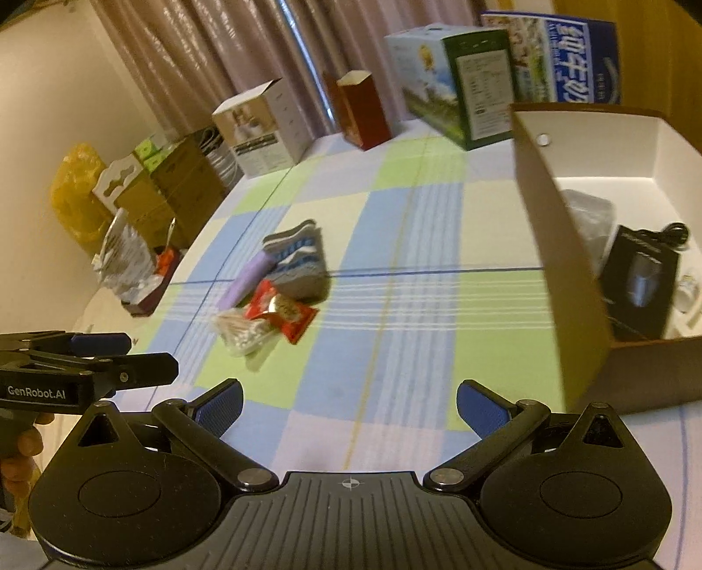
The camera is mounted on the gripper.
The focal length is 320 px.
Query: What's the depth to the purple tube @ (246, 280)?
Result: Around 41.7 cm.
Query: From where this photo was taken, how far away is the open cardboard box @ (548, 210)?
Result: About 24.1 cm from the camera.
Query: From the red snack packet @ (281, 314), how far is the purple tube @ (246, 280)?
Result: Around 9.9 cm, point to point.
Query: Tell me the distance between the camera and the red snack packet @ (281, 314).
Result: Looks like 35.1 cm.
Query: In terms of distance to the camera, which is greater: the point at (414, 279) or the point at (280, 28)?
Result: The point at (280, 28) lies farther out.
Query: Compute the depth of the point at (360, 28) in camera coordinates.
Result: 101.8 cm.
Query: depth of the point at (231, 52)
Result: It's about 114.0 cm away.
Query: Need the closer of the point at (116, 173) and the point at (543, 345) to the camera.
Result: Looks like the point at (543, 345).
